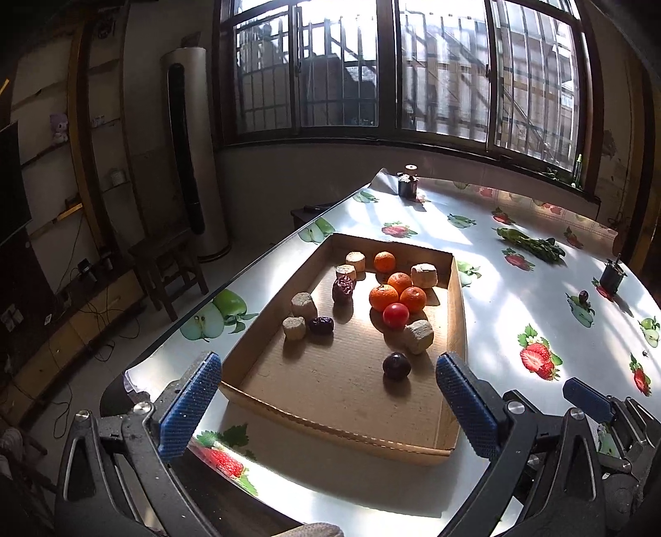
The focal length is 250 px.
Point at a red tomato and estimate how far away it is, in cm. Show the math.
Pixel: (395, 314)
Edge pixels: (389, 327), (401, 303)
Span in the image = √((401 - 389)² + (327 - 303)²) = 27 px
Real span ≈ 3.0 cm
Depth = focal length · real span / span in the image = 250 · 3.0 / 27 = 27.8 cm
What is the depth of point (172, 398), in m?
0.069
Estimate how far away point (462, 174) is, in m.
1.149
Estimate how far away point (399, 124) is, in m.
1.281
